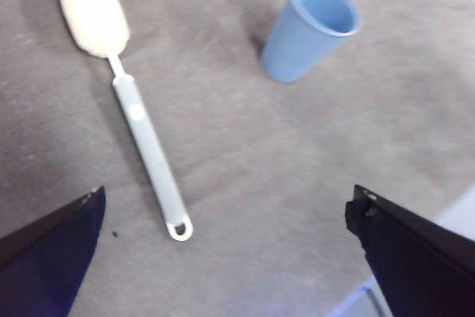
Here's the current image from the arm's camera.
To shift a zoomed-in viewing window from the grey handle near (124, 84) over to the cup near (323, 6), would the window move left or right? right
Which of the grey handle near (124, 84) or the cup near (323, 6) would come nearer the other if slid leftward in the camera's view? the cup
